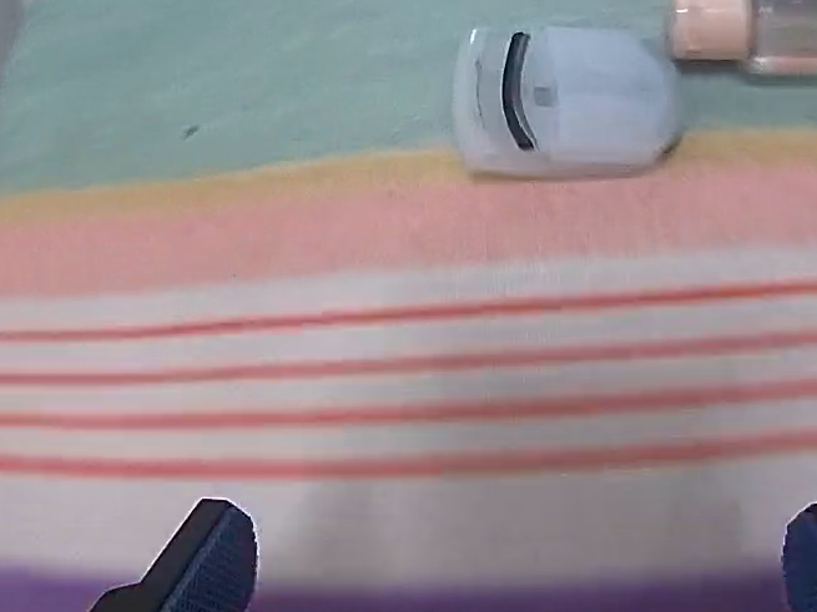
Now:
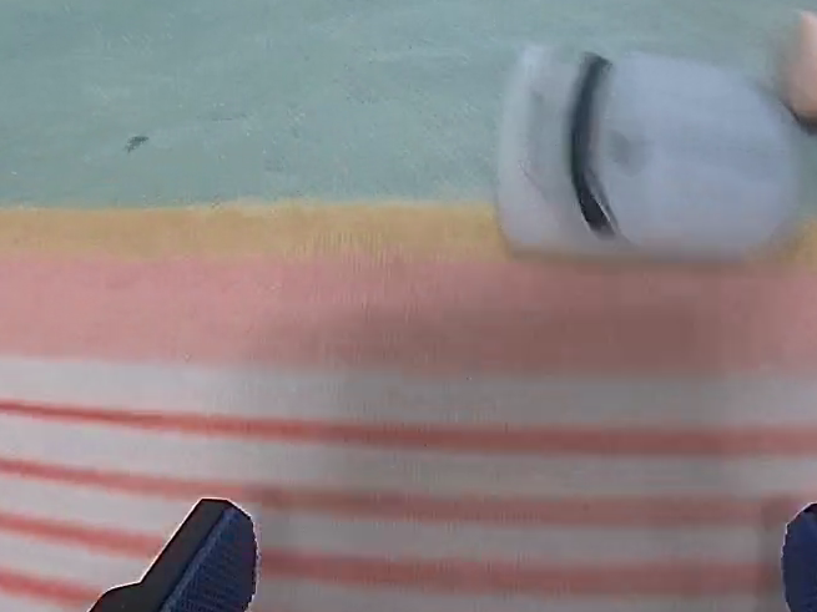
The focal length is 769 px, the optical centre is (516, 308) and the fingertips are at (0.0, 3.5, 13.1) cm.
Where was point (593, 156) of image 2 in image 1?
[519, 100]
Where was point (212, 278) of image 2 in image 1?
[250, 220]
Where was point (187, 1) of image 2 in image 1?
[211, 24]
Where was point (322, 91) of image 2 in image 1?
[327, 80]
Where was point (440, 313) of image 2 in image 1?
[422, 223]
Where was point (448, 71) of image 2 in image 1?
[419, 56]
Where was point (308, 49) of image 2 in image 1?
[311, 51]
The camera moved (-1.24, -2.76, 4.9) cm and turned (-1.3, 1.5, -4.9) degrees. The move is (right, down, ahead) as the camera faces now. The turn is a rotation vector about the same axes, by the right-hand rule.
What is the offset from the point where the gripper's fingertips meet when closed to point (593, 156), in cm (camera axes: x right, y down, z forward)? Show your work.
Match in image 1: (519, 100)
Lens distortion: small
With the camera's turn undone = (519, 100) rotated by (1.3, -1.5, 4.9) degrees = (517, 81)
Parallax in x = 517 − 593 = -76 px
Pixels from centre = 517 − 516 = 1 px
Depth = (focal length × move right − pixels from centre × move ahead) ÷ parallax = (769 × (-1.24) − 1 × 4.9) ÷ (-76) = (-953.56 − 4.9) ÷ (-76) = -958.46 ÷ (-76) = 12.6 cm
Right of the camera = (x − centre x) × depth ÷ focal length = (593 − 516) × 12.6 ÷ 769 = 1.3 cm
Down from the camera = (y − centre y) × depth ÷ focal length = (156 − 308) × 12.6 ÷ 769 = -2.5 cm
Offset = (right, down, depth) − fingertips = (1.3, -2.5, 12.6) − (0.0, 3.5, 13.1) = (1.3, -6.0, -0.5) cm
Between the fingers? no
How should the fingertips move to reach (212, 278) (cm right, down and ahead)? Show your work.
Match in image 1: (250, 220)
Lens distortion: noticeable, but triangulation still works here
With the camera's turn undone = (250, 220) rotated by (1.3, -1.5, 4.9) degrees = (236, 178)
Parallax in y = 178 − 278 = -100 px
Pixels from centre = 178 − 308 = -130 px
Depth = (focal length × move down − pixels from centre × move ahead) ÷ parallax = (769 × (-2.76) − (-130) × 4.9) ÷ (-100) = (-2122.44 − (-637)) ÷ (-100) = -1485.44 ÷ (-100) = 14.9 cm
Right of the camera ≈ -6.2 cm
Down from the camera ≈ -0.6 cm
Offset = (right, down, depth) − fingertips = (-6.2, -0.6, 14.9) − (0.0, 3.5, 13.1) = (-6.2, -4.1, 1.8) cm
Between the fingers? no
